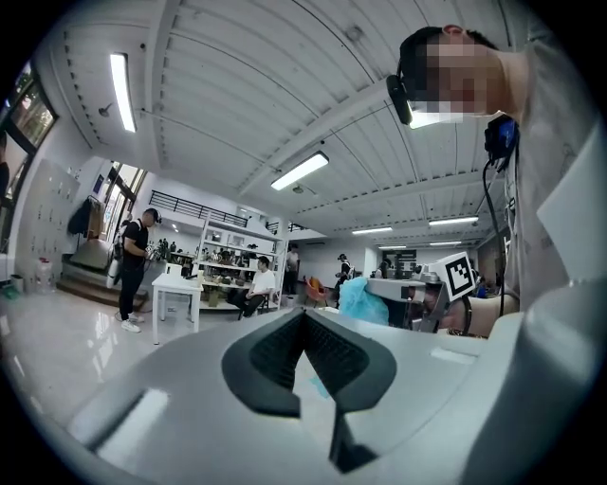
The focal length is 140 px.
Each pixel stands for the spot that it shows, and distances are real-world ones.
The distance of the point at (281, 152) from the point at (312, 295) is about 4.0 m.
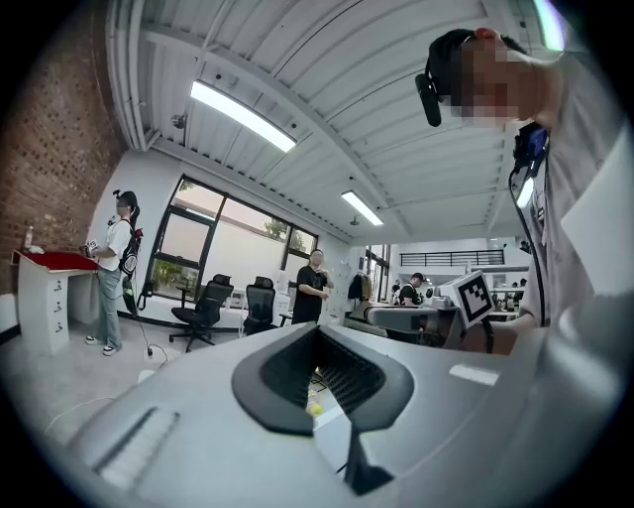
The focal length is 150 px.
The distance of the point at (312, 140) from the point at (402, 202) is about 2.0 m.
